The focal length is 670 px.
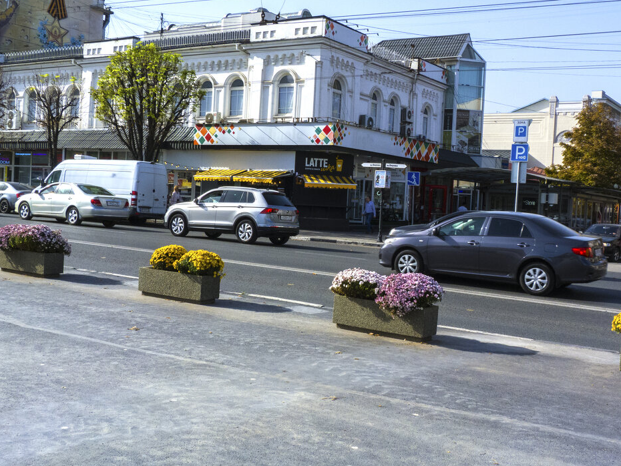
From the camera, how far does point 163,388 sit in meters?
5.33

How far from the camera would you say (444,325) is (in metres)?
9.39

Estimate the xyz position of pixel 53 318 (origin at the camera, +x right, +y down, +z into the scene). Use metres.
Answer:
(-2.99, 1.00, 7.88)

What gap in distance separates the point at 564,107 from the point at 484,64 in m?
29.2

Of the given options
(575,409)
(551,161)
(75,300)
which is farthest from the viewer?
(551,161)

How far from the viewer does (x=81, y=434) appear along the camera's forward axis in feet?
14.0

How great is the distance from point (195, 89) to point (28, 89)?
1469cm

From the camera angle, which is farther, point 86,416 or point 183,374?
point 183,374

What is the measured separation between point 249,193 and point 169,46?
1858cm

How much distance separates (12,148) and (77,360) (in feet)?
133

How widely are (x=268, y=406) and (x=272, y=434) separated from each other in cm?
59

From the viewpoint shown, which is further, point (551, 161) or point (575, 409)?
point (551, 161)

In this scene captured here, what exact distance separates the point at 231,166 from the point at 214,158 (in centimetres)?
125

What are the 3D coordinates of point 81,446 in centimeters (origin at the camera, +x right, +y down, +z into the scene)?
(-137, 127, 406)

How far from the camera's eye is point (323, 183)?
103ft

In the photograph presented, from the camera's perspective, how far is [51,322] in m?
7.65

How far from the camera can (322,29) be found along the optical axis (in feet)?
102

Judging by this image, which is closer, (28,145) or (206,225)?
(206,225)

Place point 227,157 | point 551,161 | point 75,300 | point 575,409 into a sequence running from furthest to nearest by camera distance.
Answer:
point 551,161, point 227,157, point 75,300, point 575,409

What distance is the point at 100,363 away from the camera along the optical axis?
601cm

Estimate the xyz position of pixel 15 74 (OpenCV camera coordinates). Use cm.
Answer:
(-1902, -1024, 4348)

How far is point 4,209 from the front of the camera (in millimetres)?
31299

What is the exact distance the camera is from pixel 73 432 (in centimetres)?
428
